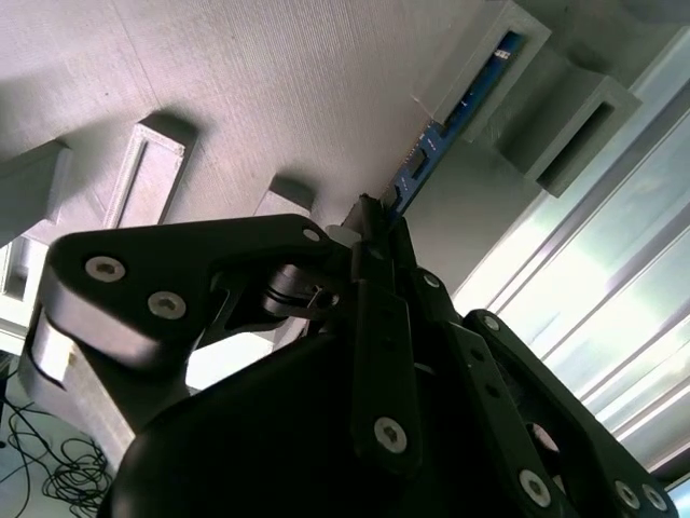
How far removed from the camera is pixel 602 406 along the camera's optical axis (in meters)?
0.230

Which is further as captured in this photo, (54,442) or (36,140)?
(54,442)

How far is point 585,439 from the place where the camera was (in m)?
0.088

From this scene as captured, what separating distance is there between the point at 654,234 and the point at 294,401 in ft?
0.581

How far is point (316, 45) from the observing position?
0.135 m

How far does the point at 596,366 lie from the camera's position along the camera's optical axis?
0.216 metres

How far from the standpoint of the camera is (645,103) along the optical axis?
0.491ft

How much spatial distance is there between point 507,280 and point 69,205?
18.3 cm

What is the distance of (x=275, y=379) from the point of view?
7.4cm

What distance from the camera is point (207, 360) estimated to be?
0.217m

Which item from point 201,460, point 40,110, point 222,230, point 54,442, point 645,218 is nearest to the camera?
point 201,460

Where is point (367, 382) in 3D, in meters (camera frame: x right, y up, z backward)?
(0.004, -0.022, -0.073)

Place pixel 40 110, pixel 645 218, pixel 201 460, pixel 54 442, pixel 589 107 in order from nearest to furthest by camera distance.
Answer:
pixel 201 460
pixel 589 107
pixel 40 110
pixel 645 218
pixel 54 442

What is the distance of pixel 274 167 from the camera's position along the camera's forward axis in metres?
0.156

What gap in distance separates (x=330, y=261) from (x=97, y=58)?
10.2cm

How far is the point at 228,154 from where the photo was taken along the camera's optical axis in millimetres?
154

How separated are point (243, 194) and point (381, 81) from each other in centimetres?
6.5

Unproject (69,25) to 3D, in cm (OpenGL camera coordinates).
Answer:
(-8.6, 7.2, -13.2)

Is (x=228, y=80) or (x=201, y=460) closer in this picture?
(x=201, y=460)

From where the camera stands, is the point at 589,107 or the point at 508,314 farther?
the point at 508,314

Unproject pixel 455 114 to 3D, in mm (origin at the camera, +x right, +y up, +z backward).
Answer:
(33, 42, -126)

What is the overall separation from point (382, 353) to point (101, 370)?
4.9 cm

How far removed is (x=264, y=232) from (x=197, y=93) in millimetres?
66
